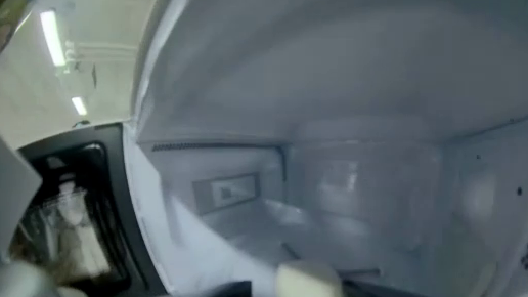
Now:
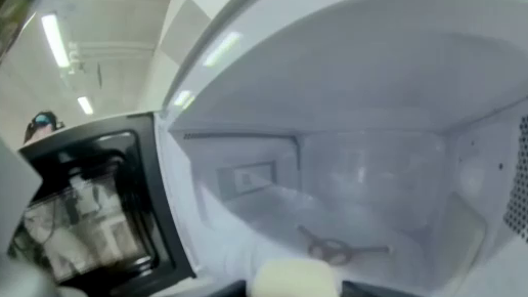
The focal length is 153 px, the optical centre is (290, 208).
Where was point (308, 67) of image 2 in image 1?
[282, 66]
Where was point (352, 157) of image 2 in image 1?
[341, 169]
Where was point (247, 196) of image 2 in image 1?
[226, 210]
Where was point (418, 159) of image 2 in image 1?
[412, 172]
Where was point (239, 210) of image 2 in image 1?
[218, 226]
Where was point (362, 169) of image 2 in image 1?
[352, 183]
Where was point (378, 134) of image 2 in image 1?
[369, 145]
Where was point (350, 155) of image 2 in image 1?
[339, 167]
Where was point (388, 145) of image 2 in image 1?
[380, 158]
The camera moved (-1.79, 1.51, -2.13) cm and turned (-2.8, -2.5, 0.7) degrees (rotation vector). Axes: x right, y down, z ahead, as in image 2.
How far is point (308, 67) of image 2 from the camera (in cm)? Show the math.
In image 1: (282, 66)
Lens distortion: too large to triangulate
Estimated depth ≈ 10.0 cm
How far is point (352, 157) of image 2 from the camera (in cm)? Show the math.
In image 1: (341, 169)
Lens distortion: small
With the camera's turn undone = (341, 169) rotated by (2.8, 2.5, -0.7) degrees = (349, 160)
Disparity in x = 349 − 352 = -3 px, too small to triangulate
Estimated depth ≈ 27.0 cm
